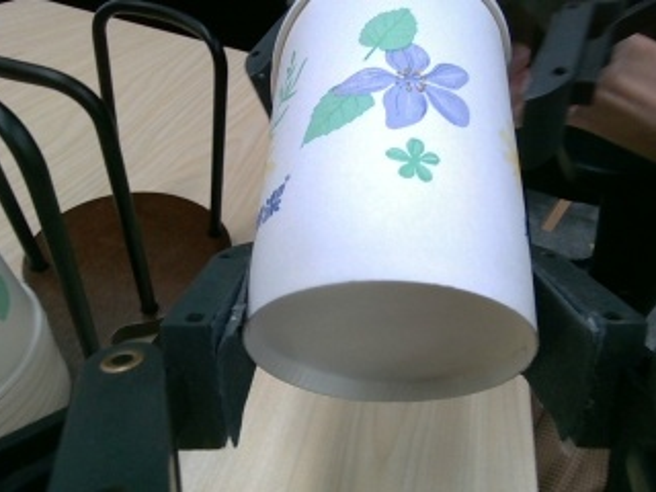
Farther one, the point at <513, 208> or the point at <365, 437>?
The point at <365, 437>
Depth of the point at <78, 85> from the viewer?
About 145 millimeters
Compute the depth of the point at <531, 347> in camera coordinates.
About 71 millimeters
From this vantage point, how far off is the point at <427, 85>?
About 74 millimeters
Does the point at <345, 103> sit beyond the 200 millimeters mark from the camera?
No
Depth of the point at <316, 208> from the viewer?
About 66 millimeters
